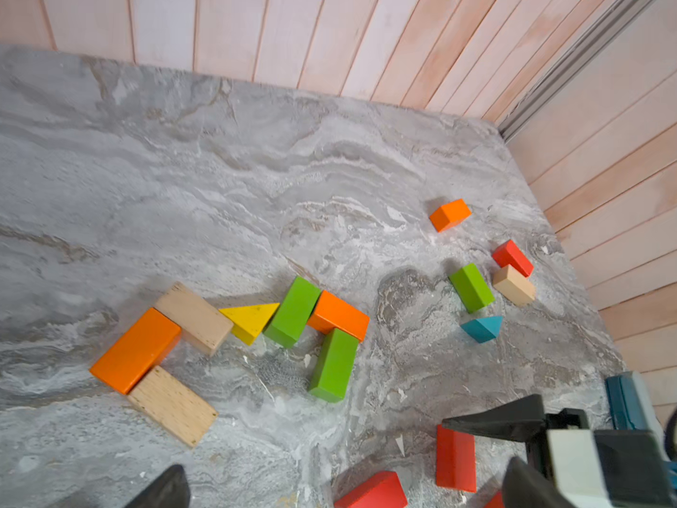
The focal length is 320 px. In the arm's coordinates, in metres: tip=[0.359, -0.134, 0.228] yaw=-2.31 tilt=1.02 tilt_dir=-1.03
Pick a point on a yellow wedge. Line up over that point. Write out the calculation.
Yellow wedge: at (249, 320)
Spot straight below the gripper: (237, 472)
Error right in the picture ~ -0.012 m (measured parallel to the ground, though from here the point appears right of the landing spot)
Error up in the picture ~ 0.112 m
Picture right, in the arm's axes = (cos(yaw), sin(yaw)) = (cos(-2.31), sin(-2.31)) = (-0.674, -0.739)
Picture up, in the arm's axes = (-sin(yaw), cos(yaw)) = (0.739, -0.674)
Move = error right * picture right + error up * picture up = -0.012 * (-0.674, -0.739) + 0.112 * (0.739, -0.674) = (0.091, -0.067) m
Goal = tip + move = (0.359, -0.134) + (0.091, -0.067) = (0.450, -0.201) m
Distance to move = sqrt(0.091**2 + (-0.067)**2) = 0.113 m
Lined up already (within 0.02 m)? 0.113 >= 0.02, so no
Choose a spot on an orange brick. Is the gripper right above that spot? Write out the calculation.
Orange brick: at (339, 315)
Spot straight below the gripper: (237, 472)
Error right in the picture ~ 0.075 m
Error up in the picture ~ 0.132 m
Picture right, in the arm's axes = (cos(yaw), sin(yaw)) = (cos(-2.31), sin(-2.31)) = (-0.674, -0.739)
Picture up, in the arm's axes = (-sin(yaw), cos(yaw)) = (0.739, -0.674)
Move = error right * picture right + error up * picture up = 0.075 * (-0.674, -0.739) + 0.132 * (0.739, -0.674) = (0.047, -0.144) m
Goal = tip + move = (0.359, -0.134) + (0.047, -0.144) = (0.406, -0.278) m
Distance to move = sqrt(0.047**2 + (-0.144)**2) = 0.151 m
Lined up (within 0.02 m)? 0.151 >= 0.02, so no
